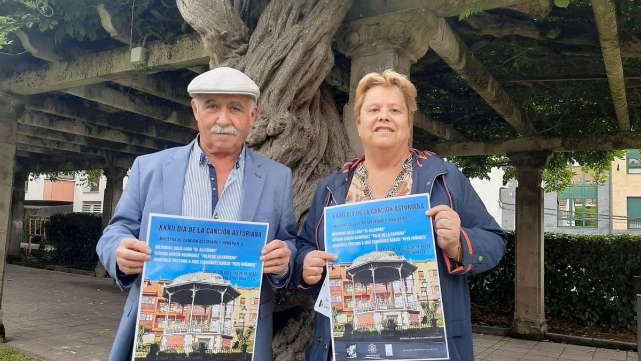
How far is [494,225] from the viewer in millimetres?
1919

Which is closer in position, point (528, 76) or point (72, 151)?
point (528, 76)

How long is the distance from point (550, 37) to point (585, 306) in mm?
6276

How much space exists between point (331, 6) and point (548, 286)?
8138 mm

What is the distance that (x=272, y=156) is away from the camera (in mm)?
2799

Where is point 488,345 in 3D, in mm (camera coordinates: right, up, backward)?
(2596, -2550, -7738)

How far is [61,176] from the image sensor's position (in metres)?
26.3

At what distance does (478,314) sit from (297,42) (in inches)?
324

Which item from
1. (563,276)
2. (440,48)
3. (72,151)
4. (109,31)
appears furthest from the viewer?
(72,151)

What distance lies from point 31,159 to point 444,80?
15.4m

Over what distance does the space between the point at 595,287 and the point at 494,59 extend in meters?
5.66

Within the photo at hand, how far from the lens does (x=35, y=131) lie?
423 inches

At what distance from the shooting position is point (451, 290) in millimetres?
1823

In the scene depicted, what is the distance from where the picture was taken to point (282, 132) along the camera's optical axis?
2873 millimetres

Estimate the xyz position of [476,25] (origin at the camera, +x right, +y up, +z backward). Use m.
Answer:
(1.38, 1.37, -4.44)

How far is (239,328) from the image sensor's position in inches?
68.2

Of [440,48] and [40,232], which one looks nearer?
[440,48]

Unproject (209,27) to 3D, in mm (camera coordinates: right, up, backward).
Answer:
(-724, 1001, -3270)

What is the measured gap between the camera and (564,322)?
9.28 meters

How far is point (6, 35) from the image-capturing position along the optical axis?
4867 millimetres

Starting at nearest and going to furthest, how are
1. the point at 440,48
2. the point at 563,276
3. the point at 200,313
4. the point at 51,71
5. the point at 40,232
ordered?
the point at 200,313 → the point at 440,48 → the point at 51,71 → the point at 563,276 → the point at 40,232

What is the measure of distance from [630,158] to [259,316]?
3354cm
